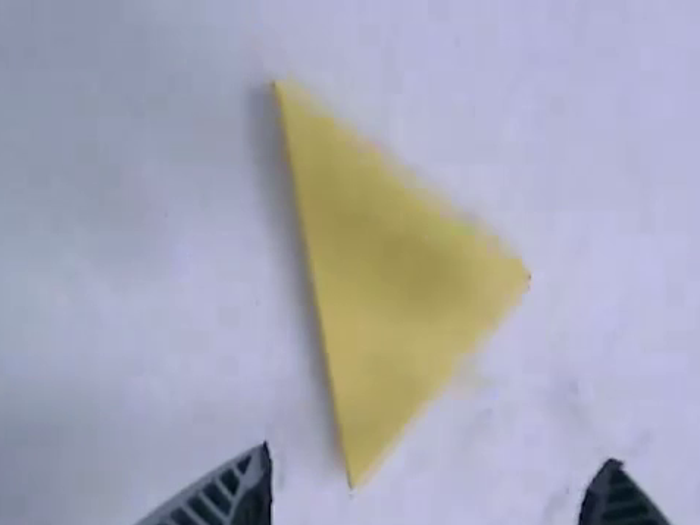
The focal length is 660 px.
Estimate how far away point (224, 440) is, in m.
0.178
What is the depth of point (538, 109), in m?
0.145
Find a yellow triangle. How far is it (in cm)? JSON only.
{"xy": [390, 281], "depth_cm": 16.0}
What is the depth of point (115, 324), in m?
0.166
